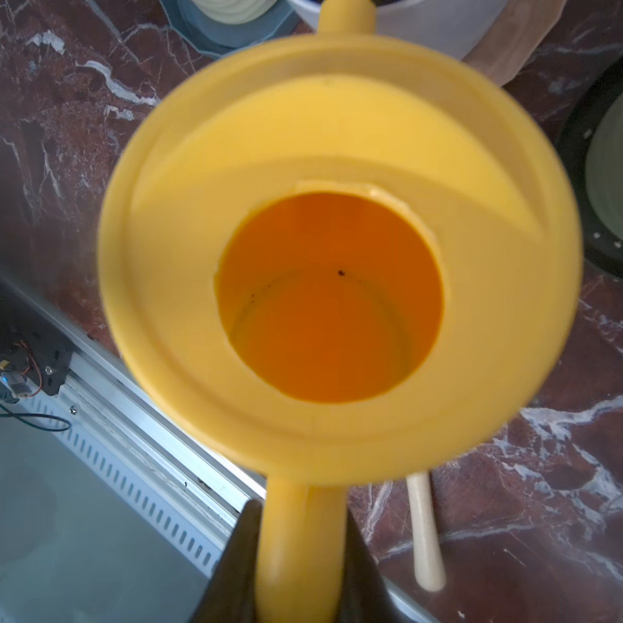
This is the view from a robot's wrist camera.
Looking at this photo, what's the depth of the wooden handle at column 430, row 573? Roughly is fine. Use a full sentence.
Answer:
The estimated depth of the wooden handle at column 430, row 573 from the camera is 26 centimeters.
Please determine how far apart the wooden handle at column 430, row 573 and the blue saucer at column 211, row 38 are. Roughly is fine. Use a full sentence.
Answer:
The real-world distance between the wooden handle at column 430, row 573 and the blue saucer at column 211, row 38 is approximately 42 centimeters.
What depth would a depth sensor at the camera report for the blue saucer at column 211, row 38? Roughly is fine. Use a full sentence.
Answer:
Along the camera's viewing axis, the blue saucer at column 211, row 38 is 28 centimeters out.
